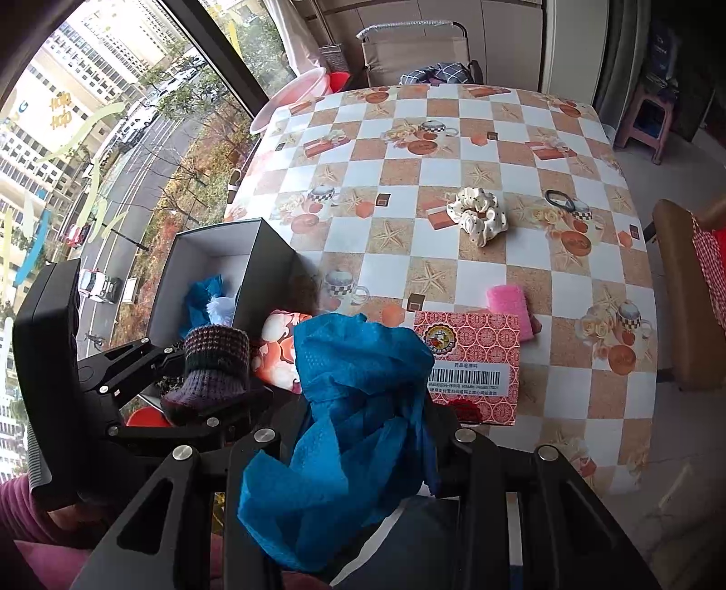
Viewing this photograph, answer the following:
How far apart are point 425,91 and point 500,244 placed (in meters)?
0.397

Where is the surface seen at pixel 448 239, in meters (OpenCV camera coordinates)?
(0.113, -0.098, 0.366)

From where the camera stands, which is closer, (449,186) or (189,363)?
(189,363)

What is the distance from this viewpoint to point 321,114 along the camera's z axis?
0.522m

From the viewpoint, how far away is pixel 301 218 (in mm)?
447

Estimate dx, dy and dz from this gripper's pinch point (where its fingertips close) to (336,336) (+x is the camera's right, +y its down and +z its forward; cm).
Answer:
(-1.2, -2.7, -2.9)

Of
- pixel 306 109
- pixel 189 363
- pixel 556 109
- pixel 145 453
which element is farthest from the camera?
pixel 306 109

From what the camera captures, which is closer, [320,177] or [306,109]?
[320,177]

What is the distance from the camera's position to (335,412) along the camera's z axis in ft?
0.290

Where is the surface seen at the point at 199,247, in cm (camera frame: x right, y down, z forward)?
(-30.5, -11.6, 43.8)

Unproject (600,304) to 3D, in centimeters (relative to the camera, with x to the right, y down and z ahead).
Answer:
(31.7, -0.8, 27.9)

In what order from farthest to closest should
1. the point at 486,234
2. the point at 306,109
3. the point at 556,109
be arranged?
the point at 306,109
the point at 556,109
the point at 486,234

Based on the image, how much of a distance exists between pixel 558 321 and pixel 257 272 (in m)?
0.393

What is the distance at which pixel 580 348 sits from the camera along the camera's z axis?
0.908 ft

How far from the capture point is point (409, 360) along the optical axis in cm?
9.8

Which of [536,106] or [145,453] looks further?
[536,106]

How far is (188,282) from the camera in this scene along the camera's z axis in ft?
1.427

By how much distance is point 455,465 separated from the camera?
0.226 feet

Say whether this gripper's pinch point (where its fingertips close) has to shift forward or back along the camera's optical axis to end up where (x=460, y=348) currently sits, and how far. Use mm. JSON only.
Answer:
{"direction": "forward", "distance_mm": 51}

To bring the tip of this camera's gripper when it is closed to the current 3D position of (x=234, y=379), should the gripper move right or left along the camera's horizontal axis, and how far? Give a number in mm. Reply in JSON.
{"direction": "left", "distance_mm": 83}

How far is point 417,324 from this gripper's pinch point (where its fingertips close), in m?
0.078

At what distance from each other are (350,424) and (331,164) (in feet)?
1.612

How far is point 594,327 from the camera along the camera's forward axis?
27.6 cm

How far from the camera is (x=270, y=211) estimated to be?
474 millimetres

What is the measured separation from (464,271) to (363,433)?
0.305 metres

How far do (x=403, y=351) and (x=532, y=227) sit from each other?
35.3cm

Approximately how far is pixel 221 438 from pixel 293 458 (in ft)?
0.283
